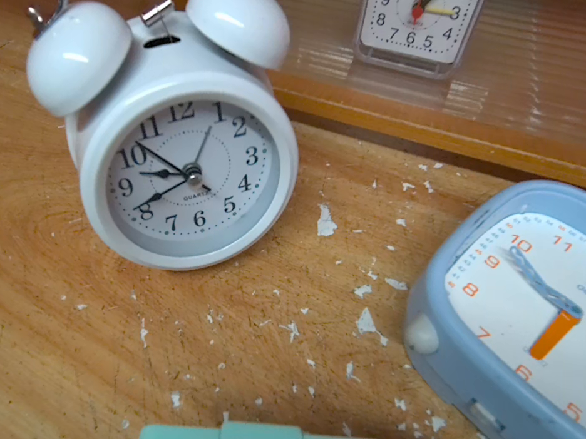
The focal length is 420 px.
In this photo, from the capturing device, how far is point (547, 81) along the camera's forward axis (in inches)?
11.19

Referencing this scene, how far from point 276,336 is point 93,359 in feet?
0.252

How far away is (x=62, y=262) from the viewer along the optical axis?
190 mm

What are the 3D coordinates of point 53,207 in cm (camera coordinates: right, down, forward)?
(-12.6, -0.6, 21.0)

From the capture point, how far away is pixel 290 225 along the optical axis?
0.692 ft

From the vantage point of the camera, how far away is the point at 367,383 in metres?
0.166

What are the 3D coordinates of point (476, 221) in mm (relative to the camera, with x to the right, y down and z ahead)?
(70, 2, 172)

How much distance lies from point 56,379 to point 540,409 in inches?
6.71

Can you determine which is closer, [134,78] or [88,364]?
[134,78]

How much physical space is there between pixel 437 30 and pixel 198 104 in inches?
6.24

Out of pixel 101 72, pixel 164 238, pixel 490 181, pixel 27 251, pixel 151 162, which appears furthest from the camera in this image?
pixel 490 181

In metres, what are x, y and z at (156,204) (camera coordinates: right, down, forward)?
(-0.054, -0.005, 0.161)

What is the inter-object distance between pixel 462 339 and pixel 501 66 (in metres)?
0.212

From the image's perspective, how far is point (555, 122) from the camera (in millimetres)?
261

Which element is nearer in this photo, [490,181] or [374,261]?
[374,261]

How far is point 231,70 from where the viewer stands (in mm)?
138

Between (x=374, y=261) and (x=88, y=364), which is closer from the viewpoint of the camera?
(x=88, y=364)

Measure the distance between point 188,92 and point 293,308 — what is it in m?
0.096

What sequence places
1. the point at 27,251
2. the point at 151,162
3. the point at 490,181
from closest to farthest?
the point at 151,162
the point at 27,251
the point at 490,181

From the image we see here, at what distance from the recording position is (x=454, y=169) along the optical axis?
239 millimetres

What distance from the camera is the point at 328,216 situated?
0.216 metres

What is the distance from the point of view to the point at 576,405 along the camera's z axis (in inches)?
5.52

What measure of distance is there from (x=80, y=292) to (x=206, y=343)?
0.211 ft
